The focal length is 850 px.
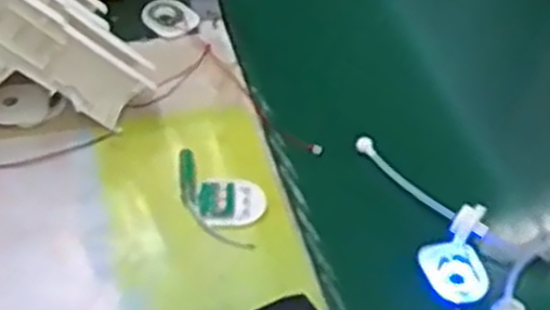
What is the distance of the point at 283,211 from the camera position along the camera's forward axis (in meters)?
0.741

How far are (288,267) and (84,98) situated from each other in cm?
24.5

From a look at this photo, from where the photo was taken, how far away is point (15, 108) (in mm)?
798

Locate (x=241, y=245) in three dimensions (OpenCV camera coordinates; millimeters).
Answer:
(-28, 76, 710)

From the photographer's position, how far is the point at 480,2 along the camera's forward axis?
4.120 ft

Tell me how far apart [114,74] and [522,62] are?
0.697m

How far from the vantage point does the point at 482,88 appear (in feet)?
4.153

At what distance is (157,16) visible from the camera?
2.990ft

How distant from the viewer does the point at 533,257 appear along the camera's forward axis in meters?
0.729

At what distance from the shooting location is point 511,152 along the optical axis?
4.099 feet

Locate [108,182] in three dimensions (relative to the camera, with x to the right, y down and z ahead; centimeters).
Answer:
(-14.8, 2.5, 74.9)

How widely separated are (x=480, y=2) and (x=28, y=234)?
793 millimetres

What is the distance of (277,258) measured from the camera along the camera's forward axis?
0.706m

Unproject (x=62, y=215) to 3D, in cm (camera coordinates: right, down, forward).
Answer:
(-18.3, 5.2, 72.4)

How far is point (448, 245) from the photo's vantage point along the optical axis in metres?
0.735
